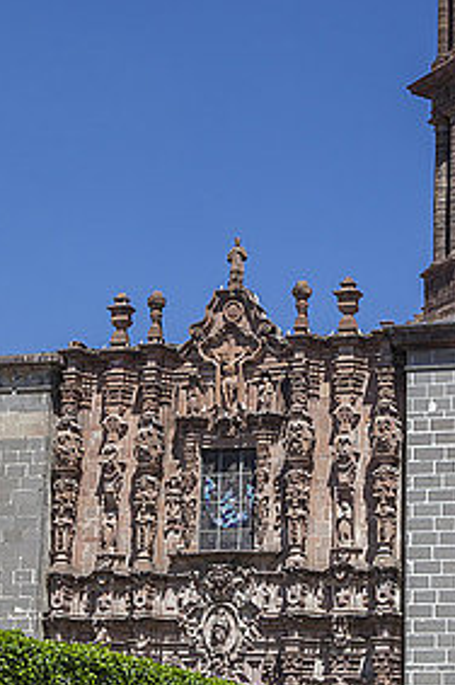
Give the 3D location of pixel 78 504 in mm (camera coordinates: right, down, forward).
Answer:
(-3127, 3410, 36082)

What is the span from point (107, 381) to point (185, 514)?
339 cm

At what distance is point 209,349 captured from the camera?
36.3 meters

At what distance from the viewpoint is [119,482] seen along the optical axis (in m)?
35.8

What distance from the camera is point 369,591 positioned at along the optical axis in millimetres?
33733

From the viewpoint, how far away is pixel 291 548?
3424 centimetres

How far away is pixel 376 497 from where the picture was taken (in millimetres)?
34041

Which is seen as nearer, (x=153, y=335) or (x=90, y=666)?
(x=90, y=666)

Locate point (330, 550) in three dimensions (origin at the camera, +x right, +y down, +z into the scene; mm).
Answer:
(2060, 4165, 34181)

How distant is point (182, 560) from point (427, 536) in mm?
5124

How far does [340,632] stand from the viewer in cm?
3361

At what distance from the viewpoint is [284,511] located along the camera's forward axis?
114ft

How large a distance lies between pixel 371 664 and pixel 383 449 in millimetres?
4254

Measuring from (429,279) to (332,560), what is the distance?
20.3 ft

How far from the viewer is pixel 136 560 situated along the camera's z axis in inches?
1383

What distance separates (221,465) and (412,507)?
431 cm

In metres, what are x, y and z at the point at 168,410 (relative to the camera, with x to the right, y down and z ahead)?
(-1.26, 1.44, 36.37)

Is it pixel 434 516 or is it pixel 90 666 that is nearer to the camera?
pixel 90 666

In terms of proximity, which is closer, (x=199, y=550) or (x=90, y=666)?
(x=90, y=666)

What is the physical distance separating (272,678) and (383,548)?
11.2ft

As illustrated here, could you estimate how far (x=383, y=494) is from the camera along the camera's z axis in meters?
34.0
